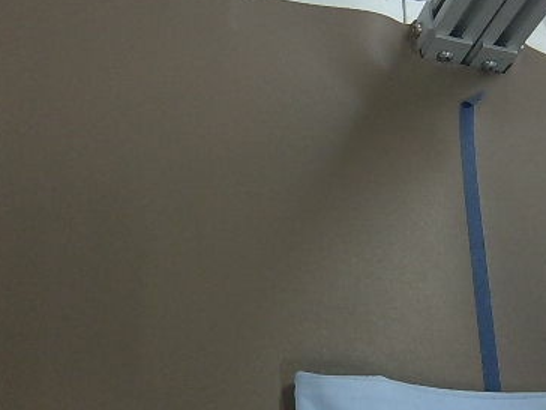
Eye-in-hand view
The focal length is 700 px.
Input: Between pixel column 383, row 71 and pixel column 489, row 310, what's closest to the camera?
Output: pixel column 489, row 310
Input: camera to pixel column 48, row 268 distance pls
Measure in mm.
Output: roughly 349 millimetres
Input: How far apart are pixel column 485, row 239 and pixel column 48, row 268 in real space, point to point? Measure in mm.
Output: roughly 245 millimetres
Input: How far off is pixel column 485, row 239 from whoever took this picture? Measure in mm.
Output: roughly 412 millimetres
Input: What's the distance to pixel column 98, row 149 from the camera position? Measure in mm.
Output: roughly 385 millimetres
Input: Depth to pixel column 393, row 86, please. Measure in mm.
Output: roughly 452 millimetres
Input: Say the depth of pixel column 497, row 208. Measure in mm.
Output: roughly 424 millimetres
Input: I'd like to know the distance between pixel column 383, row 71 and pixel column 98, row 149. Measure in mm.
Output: roughly 189 millimetres
